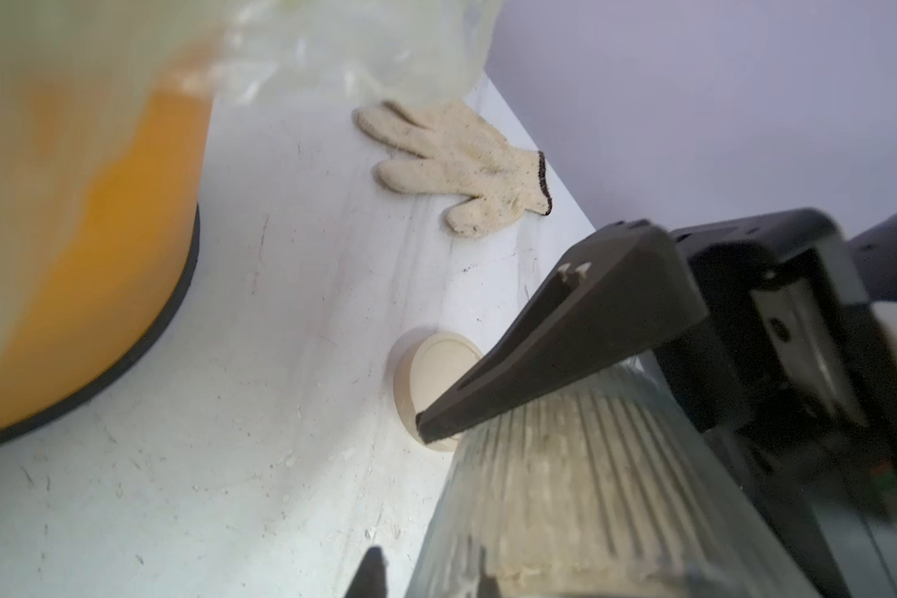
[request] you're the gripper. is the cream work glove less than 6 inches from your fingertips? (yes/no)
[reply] No
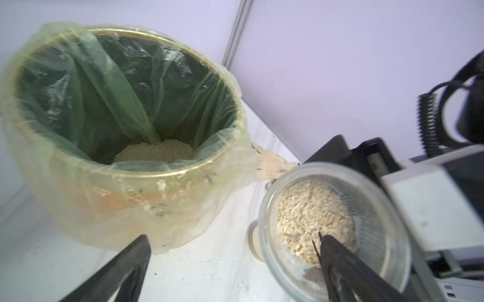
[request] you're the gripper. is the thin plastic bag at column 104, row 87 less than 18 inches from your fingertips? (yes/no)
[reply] Yes
